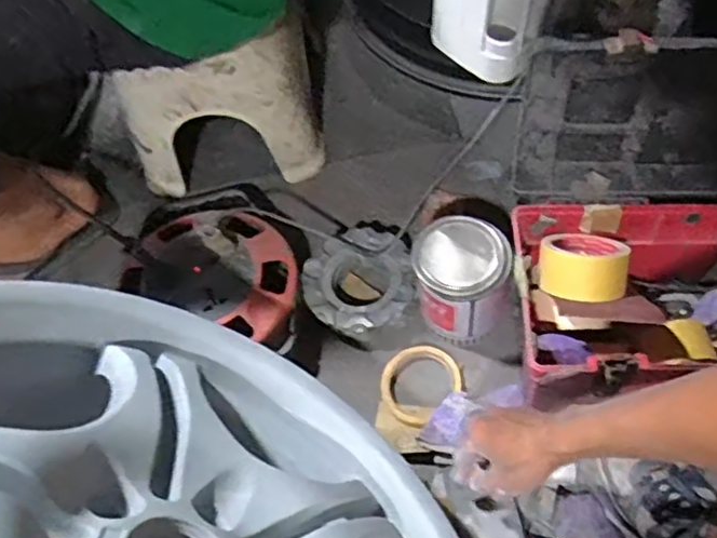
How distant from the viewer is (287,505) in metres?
0.523

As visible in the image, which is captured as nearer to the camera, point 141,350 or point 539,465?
point 539,465

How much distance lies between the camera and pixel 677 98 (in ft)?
1.972

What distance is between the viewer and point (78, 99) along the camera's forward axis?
0.995 metres

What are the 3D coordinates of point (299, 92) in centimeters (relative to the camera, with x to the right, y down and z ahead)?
(-7.0, -22.3, 88.2)

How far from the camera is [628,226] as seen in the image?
72.6 cm

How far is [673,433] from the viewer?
1.451 feet

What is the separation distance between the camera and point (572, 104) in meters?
0.621

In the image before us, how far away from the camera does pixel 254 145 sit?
0.933 meters

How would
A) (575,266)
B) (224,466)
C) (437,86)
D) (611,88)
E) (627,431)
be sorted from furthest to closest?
(437,86)
(575,266)
(611,88)
(224,466)
(627,431)

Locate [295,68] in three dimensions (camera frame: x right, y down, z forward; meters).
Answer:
(-0.073, -0.245, 0.856)

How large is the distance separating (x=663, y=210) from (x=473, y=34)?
296mm

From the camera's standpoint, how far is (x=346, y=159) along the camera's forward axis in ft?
3.136

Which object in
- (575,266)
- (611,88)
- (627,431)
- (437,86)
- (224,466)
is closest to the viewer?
(627,431)

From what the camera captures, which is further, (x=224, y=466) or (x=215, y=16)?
(x=215, y=16)

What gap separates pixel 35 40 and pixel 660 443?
0.613 metres

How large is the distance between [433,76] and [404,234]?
255mm

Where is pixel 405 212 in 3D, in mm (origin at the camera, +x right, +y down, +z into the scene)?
(65, -76, 904)

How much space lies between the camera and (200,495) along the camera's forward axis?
0.507 m

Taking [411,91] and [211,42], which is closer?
[211,42]

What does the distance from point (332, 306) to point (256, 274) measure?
92mm

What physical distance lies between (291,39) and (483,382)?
46.7 cm

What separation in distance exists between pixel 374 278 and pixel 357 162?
0.618 feet
